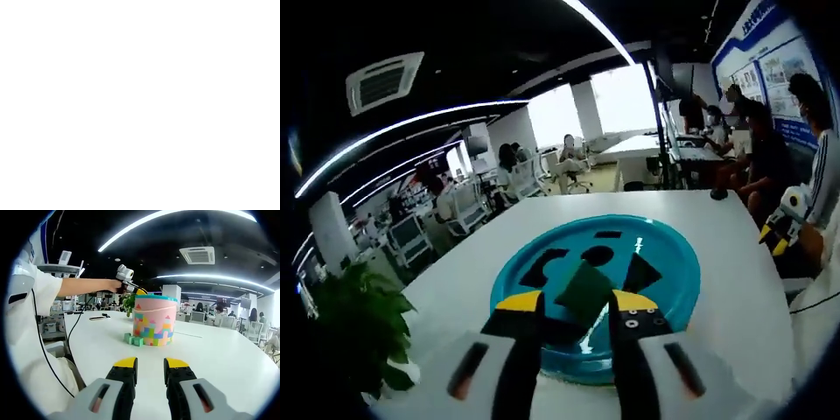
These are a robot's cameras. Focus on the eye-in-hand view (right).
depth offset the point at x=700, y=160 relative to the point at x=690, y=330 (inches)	19.3
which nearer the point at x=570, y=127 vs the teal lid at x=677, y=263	teal lid at x=677, y=263
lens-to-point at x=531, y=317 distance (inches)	3.1
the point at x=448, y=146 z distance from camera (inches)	196.3
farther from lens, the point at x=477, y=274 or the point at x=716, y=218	point at x=477, y=274
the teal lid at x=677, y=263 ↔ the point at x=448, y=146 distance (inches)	273.2
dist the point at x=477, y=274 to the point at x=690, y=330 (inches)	23.7
